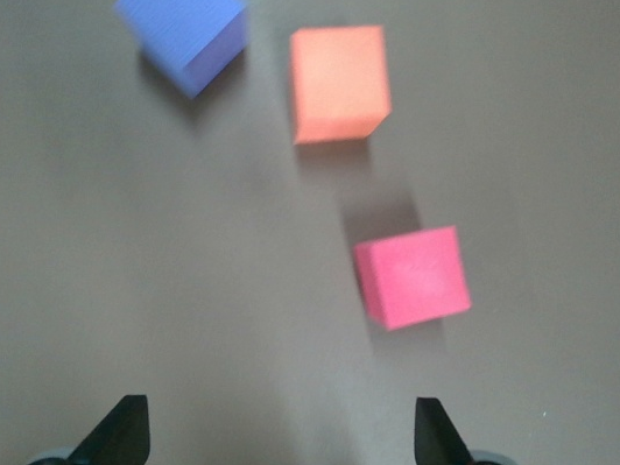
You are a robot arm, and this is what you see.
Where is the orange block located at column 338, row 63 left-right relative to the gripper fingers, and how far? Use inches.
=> right 1 inch
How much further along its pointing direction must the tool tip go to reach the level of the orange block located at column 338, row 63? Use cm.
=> 16 centimetres
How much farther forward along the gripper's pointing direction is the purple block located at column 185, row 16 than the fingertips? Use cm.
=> 15 centimetres
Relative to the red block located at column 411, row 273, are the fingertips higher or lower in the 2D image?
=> lower
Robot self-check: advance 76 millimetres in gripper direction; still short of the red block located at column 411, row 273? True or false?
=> true
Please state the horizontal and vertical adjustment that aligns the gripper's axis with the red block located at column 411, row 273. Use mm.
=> right 81 millimetres and up 34 millimetres
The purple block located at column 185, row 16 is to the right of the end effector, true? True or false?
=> false
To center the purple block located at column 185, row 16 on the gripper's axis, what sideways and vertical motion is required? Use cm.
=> left 7 centimetres and up 21 centimetres
